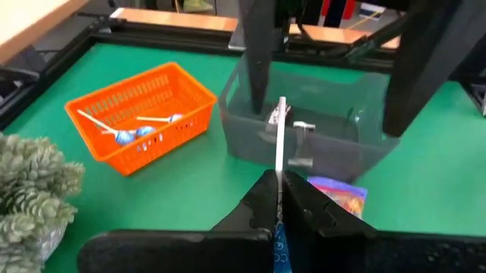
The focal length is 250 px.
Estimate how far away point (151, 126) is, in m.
0.351
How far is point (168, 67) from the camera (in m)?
0.358
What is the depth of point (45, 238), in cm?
19.2
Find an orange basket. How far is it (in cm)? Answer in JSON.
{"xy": [140, 114], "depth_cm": 36.4}
